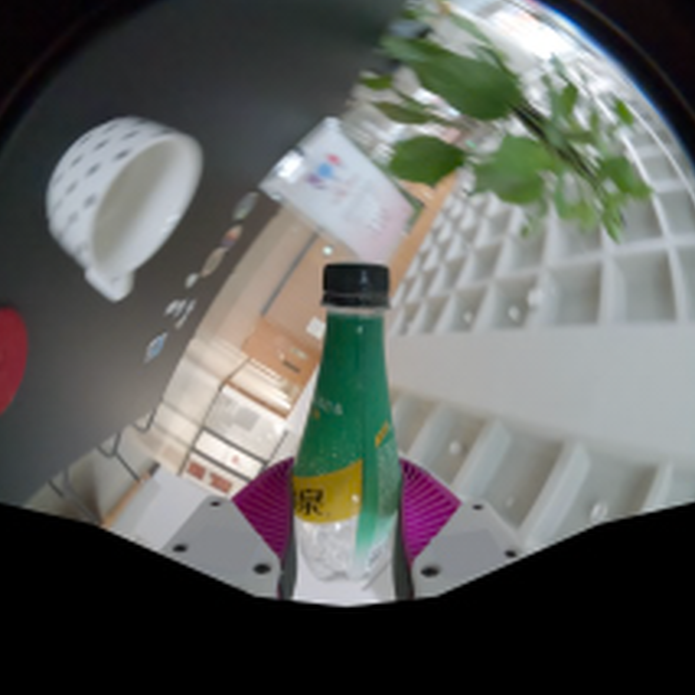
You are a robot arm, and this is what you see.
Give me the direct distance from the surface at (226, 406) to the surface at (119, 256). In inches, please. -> 273.9 in
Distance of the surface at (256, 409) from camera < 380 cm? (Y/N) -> N
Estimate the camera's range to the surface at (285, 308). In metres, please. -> 6.880 m
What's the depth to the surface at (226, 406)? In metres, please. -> 6.344 m
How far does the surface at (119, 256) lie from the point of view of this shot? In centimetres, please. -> 12.8 cm
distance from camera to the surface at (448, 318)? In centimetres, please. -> 483.0 cm
